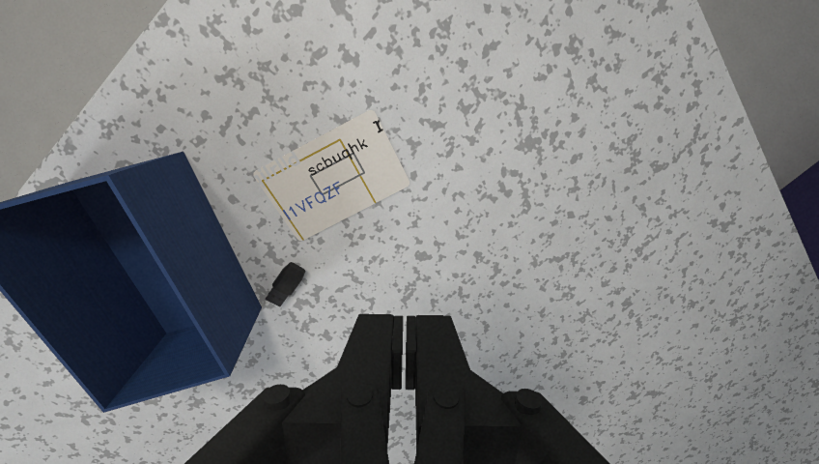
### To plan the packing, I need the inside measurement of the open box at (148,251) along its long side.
~0.11 m.

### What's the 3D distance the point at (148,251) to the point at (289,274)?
~0.09 m.

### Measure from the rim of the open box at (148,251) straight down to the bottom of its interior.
~0.06 m.

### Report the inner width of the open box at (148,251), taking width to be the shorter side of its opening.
~0.07 m.

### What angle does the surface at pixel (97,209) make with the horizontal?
~0°.

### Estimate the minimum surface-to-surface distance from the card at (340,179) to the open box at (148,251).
~0.03 m.

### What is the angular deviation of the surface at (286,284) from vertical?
~90°.

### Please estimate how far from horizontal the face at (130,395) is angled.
~90°.

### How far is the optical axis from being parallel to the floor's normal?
~23°.

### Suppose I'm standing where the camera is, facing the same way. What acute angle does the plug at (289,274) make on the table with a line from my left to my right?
~53°.

